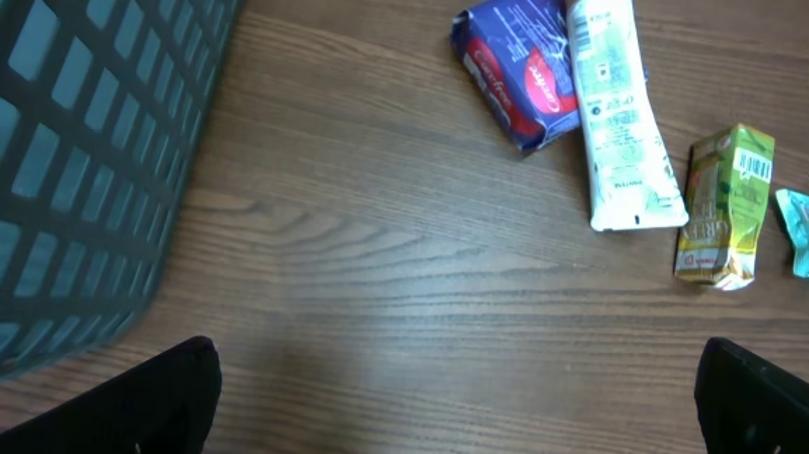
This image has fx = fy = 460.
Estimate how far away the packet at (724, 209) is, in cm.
39.1
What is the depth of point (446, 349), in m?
0.355
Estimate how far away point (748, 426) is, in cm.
7.2
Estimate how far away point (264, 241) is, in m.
0.350
